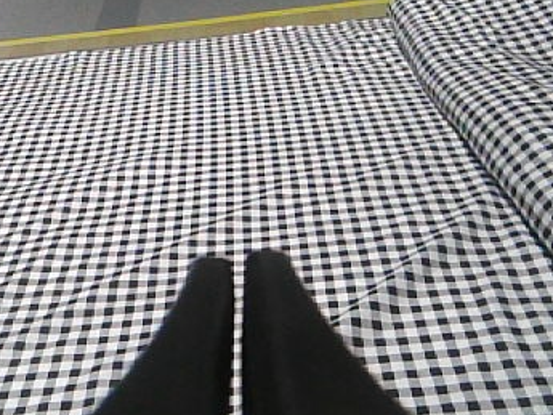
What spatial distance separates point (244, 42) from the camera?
1.400 metres

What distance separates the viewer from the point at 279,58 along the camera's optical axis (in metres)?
1.314

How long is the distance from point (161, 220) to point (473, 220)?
0.352 m

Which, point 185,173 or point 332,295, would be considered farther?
point 185,173

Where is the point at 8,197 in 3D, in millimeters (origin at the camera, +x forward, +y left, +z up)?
(1004, 340, 12)

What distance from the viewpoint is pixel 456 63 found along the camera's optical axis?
3.650ft

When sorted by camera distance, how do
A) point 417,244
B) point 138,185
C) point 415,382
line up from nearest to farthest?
point 415,382 → point 417,244 → point 138,185

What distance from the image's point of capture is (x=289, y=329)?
95 mm

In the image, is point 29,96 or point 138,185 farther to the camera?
point 29,96

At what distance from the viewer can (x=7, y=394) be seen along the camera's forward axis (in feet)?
2.358

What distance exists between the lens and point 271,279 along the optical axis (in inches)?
4.46

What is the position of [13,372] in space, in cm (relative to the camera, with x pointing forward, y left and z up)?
(74.0, 24.0, -14.9)

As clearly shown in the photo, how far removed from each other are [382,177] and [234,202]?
181 millimetres

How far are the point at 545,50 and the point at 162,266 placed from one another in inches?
24.66

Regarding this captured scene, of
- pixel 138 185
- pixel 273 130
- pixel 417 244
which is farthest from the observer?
pixel 273 130

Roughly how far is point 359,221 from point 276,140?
0.228 meters

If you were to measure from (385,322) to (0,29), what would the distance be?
107.94 inches

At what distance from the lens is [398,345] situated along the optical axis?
2.417 ft

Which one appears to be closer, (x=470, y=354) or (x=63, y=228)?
(x=470, y=354)

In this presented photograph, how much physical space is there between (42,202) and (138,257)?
19.1 centimetres

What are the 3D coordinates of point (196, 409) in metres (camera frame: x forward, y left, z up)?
(0.079, 0.008, -0.019)

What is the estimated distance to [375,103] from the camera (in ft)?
3.732

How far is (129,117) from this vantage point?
3.860 feet
